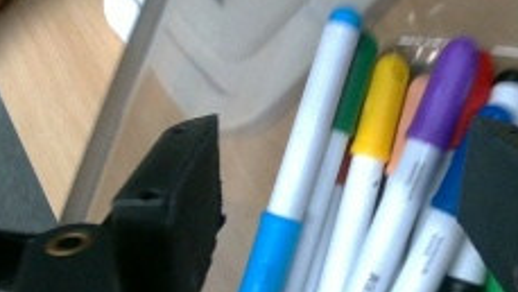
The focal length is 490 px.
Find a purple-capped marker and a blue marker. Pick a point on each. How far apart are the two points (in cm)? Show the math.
Purple-capped marker: at (451, 78), depth ≈ 19.5 cm
Blue marker: at (279, 229), depth ≈ 19.3 cm
Offset in the image plane ≈ 9.1 cm
Depth offset = 19.5 - 19.3 = 0.2 cm
Distance = sqrt(offset in the image plane^2 + depth offset^2) = sqrt(9.1^2 + 0.2^2) = 9.1 cm
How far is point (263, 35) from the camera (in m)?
0.274
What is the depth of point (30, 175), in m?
1.241
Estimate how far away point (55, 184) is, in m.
0.314
